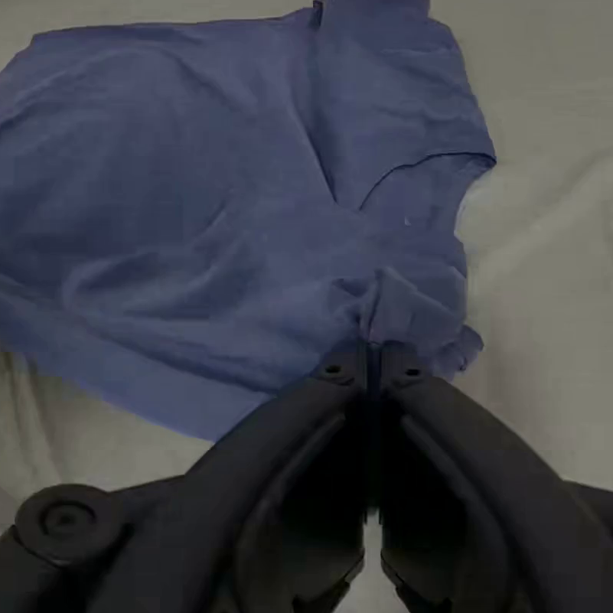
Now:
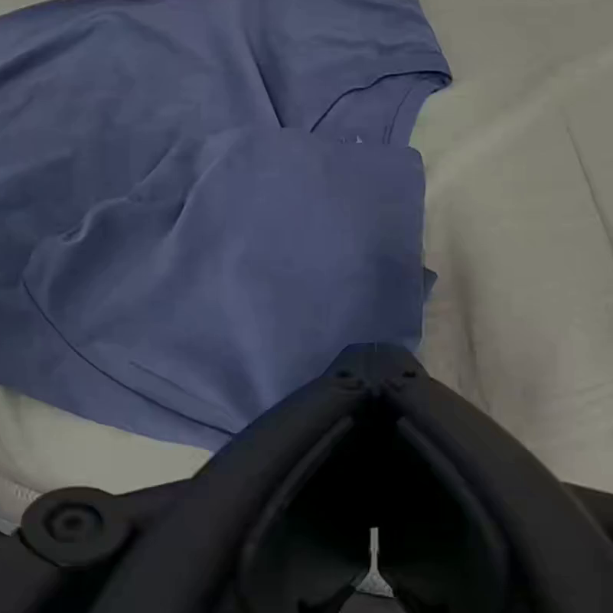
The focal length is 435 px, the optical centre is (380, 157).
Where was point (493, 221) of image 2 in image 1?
[530, 320]
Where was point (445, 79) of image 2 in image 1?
[490, 161]
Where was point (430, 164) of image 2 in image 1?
[473, 260]
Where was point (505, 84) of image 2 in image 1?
[549, 174]
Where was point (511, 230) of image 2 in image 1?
[546, 330]
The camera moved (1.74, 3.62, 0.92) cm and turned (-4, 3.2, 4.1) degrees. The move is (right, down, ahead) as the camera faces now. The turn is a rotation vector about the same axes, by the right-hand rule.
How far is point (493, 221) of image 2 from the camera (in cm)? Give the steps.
In image 1: (530, 320)
Lens distortion: too large to triangulate
Estimated depth ≈ 23.2 cm
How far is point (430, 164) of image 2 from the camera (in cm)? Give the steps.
In image 1: (473, 260)
Lens distortion: small
Without the rotation = (473, 260) rotated by (4, -3.2, -4.1) degrees = (453, 222)
Parallax in y = 222 - 164 = 58 px
Pixels from centre = 222 - 157 = 65 px
Depth = (focal length * move down - pixels from centre * move ahead) / parallax = (435 * 3.62 - 65 * 0.92) / 58 = (1574.7 - 59.8) / 58 = 1514.9 / 58 = 26.1 cm
